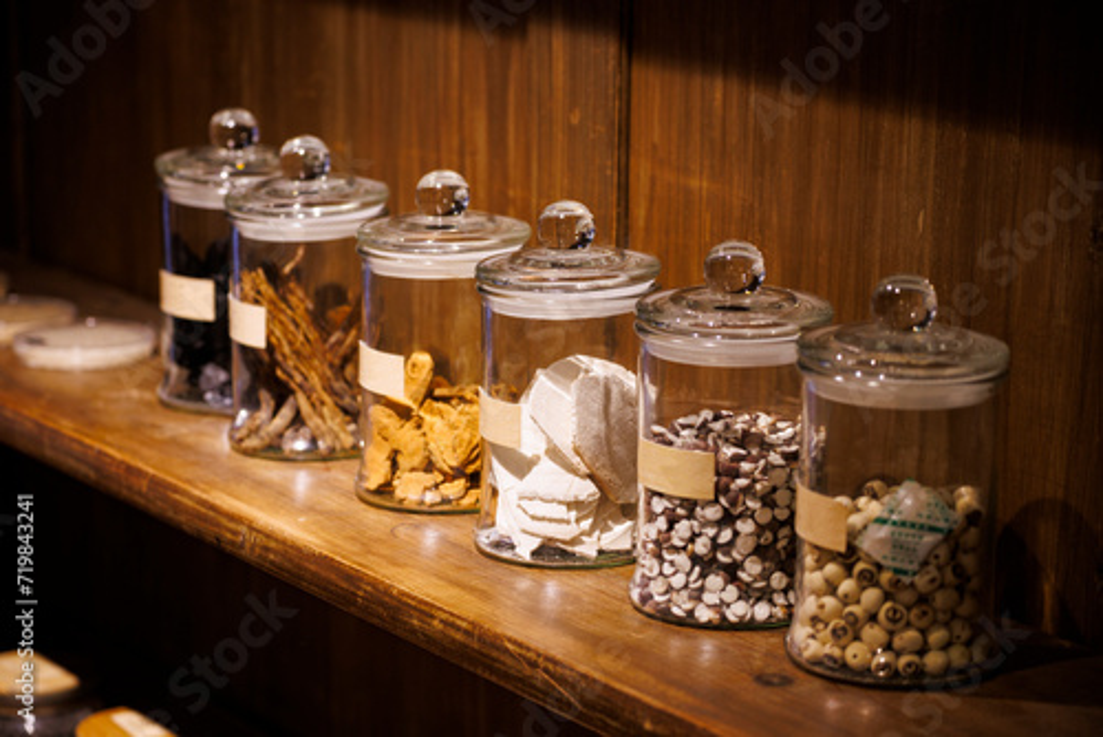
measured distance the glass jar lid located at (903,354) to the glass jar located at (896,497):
3 inches.
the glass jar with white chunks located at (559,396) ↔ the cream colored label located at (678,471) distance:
4 inches.
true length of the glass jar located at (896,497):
8 inches.
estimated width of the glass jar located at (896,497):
4 inches.
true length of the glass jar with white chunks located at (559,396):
8 inches.
